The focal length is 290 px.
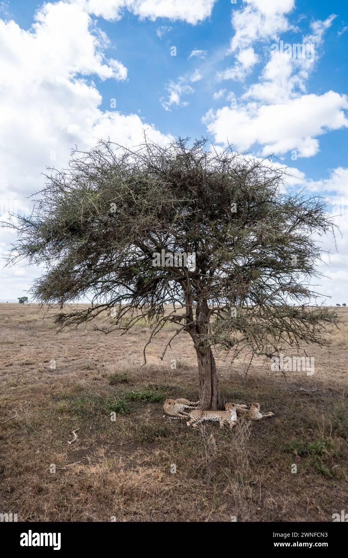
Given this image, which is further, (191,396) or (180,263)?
(191,396)

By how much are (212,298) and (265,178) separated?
335 centimetres

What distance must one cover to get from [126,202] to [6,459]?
229 inches

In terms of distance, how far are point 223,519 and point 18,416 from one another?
616 centimetres

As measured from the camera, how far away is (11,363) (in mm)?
15008

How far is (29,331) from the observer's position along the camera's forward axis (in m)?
26.1

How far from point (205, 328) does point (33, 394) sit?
676cm

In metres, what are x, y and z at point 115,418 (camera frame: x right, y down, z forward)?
(-1.60, 3.82, 8.03)

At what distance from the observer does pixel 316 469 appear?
5.49 metres

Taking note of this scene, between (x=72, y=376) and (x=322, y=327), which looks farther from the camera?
(x=72, y=376)

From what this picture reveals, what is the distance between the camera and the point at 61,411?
28.2ft

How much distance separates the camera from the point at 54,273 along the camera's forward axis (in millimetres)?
6863

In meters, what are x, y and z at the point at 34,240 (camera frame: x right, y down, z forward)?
(-3.32, -0.92, 6.98)

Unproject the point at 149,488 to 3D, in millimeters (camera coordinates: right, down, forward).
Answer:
(-409, 3468, 4863)

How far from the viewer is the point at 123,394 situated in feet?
32.7

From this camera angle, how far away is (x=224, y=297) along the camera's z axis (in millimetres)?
6320

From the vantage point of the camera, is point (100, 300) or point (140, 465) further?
point (100, 300)

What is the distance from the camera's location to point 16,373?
521 inches

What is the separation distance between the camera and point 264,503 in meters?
4.51

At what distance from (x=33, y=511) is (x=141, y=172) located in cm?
657

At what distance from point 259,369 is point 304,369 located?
92.0 inches
